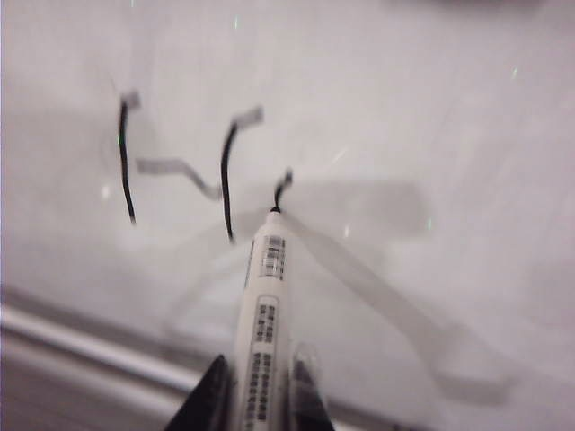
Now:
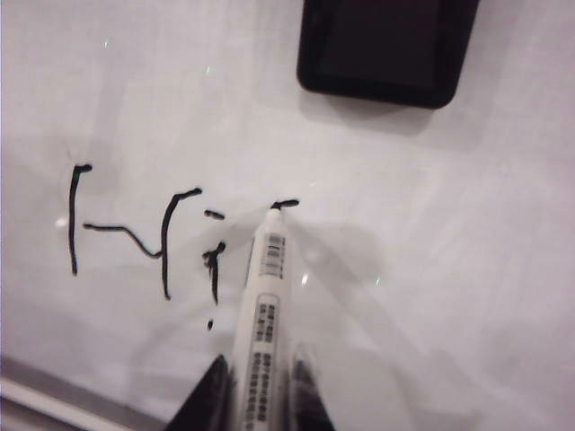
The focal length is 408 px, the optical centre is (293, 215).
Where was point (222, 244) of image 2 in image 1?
[288, 173]
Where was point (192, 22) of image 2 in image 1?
out of view
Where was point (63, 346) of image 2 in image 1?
[128, 294]
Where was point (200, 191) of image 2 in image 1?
[261, 113]
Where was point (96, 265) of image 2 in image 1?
[154, 207]
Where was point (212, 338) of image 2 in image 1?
hidden
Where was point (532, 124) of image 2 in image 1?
out of view
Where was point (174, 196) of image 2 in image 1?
[231, 122]
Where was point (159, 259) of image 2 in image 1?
[220, 195]
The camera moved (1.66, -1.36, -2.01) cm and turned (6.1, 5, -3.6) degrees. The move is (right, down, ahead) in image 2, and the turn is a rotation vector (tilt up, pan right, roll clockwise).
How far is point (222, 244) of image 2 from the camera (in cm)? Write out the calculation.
Match in image 1: (288, 173)
Lens distortion: small
Without the rotation = (288, 173) rotated by (-6.1, -5, 3.6) degrees = (254, 215)
Shift in x = 254 - 222 = 32 px
Pixels from centre = 254 - 293 = -39 px
Depth = (focal length * move right - pixels from centre * move ahead) / shift = (408 * 1.66 - (-39) * (-2.01)) / 32 = (677.28 - 78.39) / 32 = 598.89 / 32 = 18.7 cm
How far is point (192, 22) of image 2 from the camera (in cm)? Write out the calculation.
Match in image 1: out of view, so can't triangulate
Estimated depth ~ 15.3 cm
